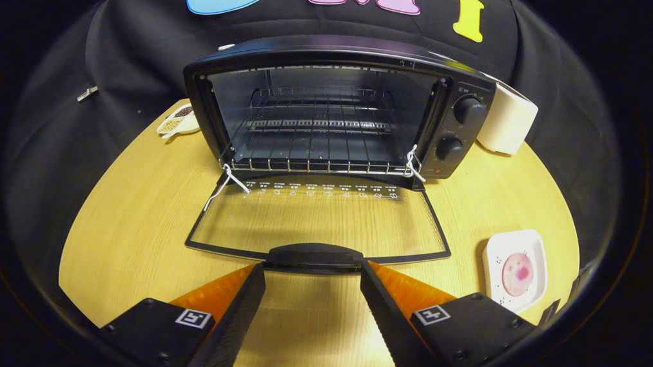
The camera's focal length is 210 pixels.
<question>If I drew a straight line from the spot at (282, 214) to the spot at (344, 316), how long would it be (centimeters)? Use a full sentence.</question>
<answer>The 3D distance between the spot at (282, 214) and the spot at (344, 316) comes to 17.0cm.</answer>
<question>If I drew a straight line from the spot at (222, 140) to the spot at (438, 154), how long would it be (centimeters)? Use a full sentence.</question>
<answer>The 3D distance between the spot at (222, 140) and the spot at (438, 154) comes to 26.9cm.</answer>
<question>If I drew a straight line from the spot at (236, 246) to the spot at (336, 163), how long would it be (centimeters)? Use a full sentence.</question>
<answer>The 3D distance between the spot at (236, 246) and the spot at (336, 163) comes to 17.4cm.</answer>
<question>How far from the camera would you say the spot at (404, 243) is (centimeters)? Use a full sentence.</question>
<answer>The distance between the lens and the spot at (404, 243) is 24.7cm.</answer>
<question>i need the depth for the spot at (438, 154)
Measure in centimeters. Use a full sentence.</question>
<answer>From the viewpoint of this photo, the spot at (438, 154) is 23.4cm away.</answer>
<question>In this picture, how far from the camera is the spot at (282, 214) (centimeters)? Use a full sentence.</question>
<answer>From the viewpoint of this photo, the spot at (282, 214) is 27.2cm away.</answer>
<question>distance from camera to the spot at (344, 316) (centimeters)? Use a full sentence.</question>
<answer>Along the camera's viewing axis, the spot at (344, 316) is 18.0cm out.</answer>
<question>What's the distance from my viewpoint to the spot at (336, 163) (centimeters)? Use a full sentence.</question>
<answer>In camera coordinates, the spot at (336, 163) has a depth of 25.6cm.</answer>
